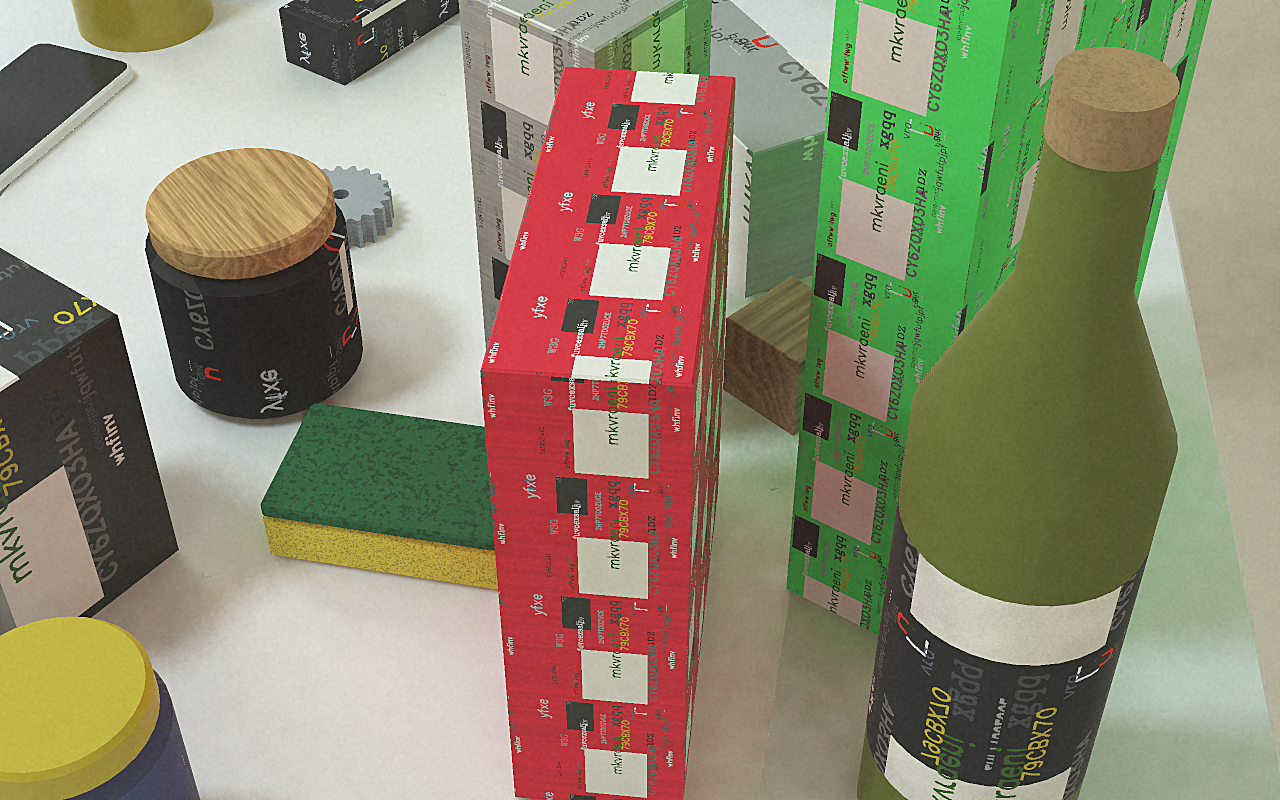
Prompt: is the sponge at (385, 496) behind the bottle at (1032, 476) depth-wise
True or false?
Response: True.

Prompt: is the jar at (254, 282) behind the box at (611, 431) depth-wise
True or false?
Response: True.

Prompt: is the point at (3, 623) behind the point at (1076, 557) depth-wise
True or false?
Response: True.

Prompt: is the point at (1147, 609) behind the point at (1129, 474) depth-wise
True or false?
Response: True.

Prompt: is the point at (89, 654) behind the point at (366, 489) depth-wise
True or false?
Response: False.

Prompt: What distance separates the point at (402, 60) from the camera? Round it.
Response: I'd estimate 1.00 m.

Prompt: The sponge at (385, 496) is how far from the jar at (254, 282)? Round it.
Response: Estimated: 0.11 m.

